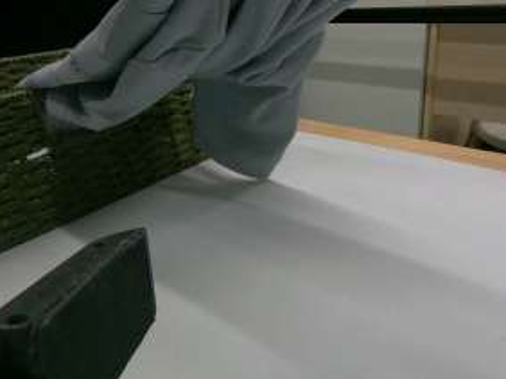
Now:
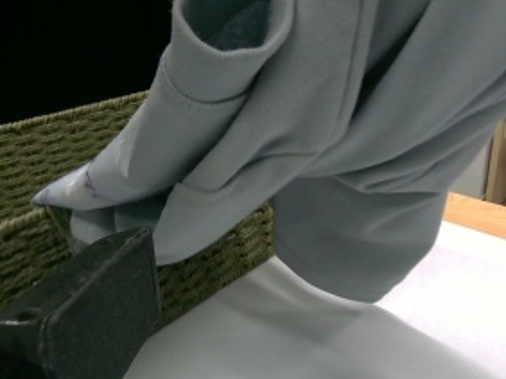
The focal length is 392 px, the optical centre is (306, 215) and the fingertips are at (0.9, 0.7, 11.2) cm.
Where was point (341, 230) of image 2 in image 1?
[237, 121]
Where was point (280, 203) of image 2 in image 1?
[197, 103]
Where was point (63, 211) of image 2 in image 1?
[40, 93]
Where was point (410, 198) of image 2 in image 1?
[273, 92]
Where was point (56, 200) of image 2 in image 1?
[42, 78]
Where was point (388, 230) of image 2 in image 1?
[265, 119]
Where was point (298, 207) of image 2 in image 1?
[209, 105]
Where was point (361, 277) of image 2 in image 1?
[252, 157]
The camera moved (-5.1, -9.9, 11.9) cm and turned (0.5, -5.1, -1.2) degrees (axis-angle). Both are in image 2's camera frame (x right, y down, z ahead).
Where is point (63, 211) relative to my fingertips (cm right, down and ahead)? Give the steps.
Same point in image 1: (40, 93)
Lens distortion: small
With the camera's turn undone = (40, 93) rotated by (-0.5, 5.1, 1.2) degrees = (91, 98)
Disparity in y = 98 - 211 = -113 px
Pixels from centre = 98 - 215 = -117 px
Depth = (focal length · move down - pixels from centre · move ahead) / disparity = (392 · (-9.9) - (-117) · 11.9) / (-113) = (-3880.8 - (-1392.3)) / (-113) = -2488.5 / (-113) = 22.0 cm
Right of the camera ≈ -13.8 cm
Down from the camera ≈ -0.2 cm
From the fingertips = (right, down, depth) - fingertips = (-13.8, -0.2, 22.0) - (0.9, 0.7, 11.2) = (-14.7, -0.9, 10.8) cm
If I closed now, would that point be between the fingertips? no
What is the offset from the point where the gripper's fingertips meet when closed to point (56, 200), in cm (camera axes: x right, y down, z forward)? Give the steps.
Same point in image 1: (42, 78)
Lens distortion: small
With the camera's turn undone = (42, 78) rotated by (-0.5, 5.1, 1.2) degrees = (93, 84)
Disparity in y = 84 - 200 = -116 px
Pixels from centre = 84 - 215 = -131 px
Depth = (focal length · move down - pixels from centre · move ahead) / disparity = (392 · (-9.9) - (-131) · 11.9) / (-116) = (-3880.8 - (-1558.9)) / (-116) = -2321.9 / (-116) = 20.0 cm
Right of the camera = (x - centre x) · depth / focal length = (56 - 306) · 20.0 / 392 = -12.8 cm
Down from the camera = (y - centre y) · depth / focal length = (200 - 215) · 20.0 / 392 = -0.8 cm
From the fingertips = (right, down, depth) - fingertips = (-12.8, -0.8, 20.0) - (0.9, 0.7, 11.2) = (-13.7, -1.5, 8.8) cm
If I closed now, would that point be between the fingertips? no
